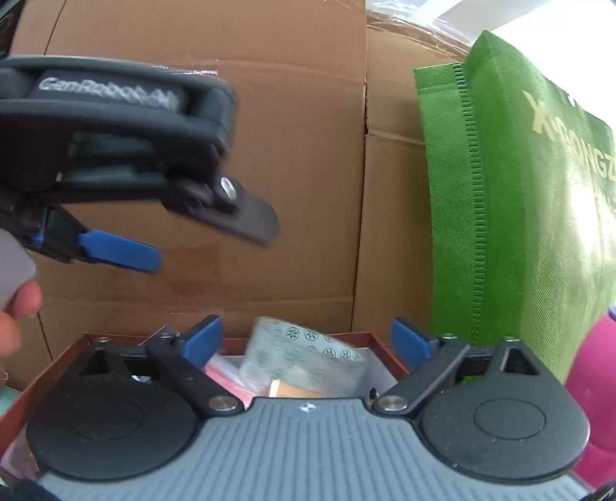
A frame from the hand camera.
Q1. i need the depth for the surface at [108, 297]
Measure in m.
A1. 0.195 m.

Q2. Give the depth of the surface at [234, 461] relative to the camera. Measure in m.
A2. 0.040 m.

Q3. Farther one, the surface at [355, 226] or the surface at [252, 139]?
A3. The surface at [355, 226].

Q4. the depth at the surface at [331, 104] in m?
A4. 0.220 m.

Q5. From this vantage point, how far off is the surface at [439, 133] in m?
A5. 0.189 m.

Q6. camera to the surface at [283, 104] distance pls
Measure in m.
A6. 0.209 m.

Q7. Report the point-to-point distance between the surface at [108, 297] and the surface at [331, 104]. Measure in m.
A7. 0.251 m.

